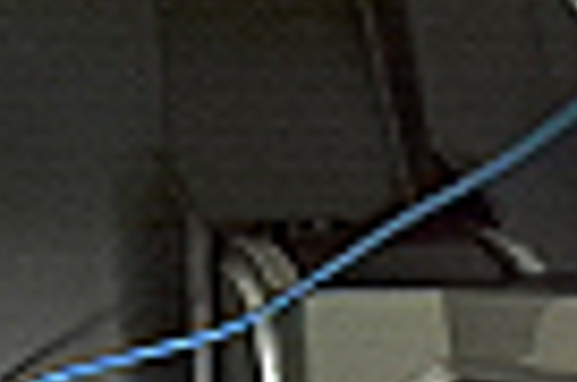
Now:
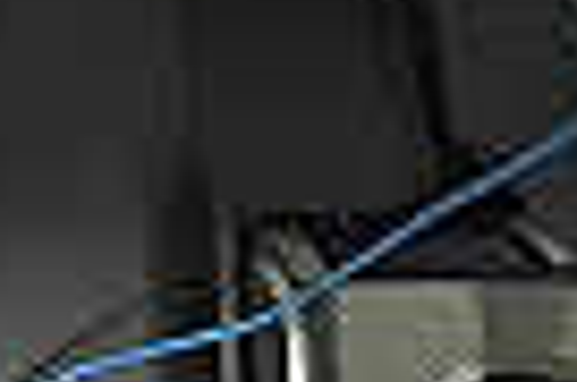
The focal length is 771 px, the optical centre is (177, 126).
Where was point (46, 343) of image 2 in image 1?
[16, 352]
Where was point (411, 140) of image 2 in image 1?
[386, 147]
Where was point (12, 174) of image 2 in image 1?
out of view
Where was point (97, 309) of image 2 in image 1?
[69, 317]
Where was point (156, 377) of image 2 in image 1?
out of view
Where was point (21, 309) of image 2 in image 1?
out of view
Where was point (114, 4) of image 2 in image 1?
[90, 10]
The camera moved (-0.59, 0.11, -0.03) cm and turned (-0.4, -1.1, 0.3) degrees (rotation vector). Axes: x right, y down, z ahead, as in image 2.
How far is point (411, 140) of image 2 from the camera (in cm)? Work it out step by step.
Same point in image 1: (386, 147)
Lens distortion: small
Without the rotation = (386, 147) rotated by (0.4, 1.1, -0.3) degrees = (402, 141)
Shift in x = 402 − 411 = -9 px, too small to triangulate
Depth by eye ≈ 54.1 cm
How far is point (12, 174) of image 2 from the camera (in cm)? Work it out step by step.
Same point in image 1: out of view, so can't triangulate
Depth by eye ≈ 41.8 cm
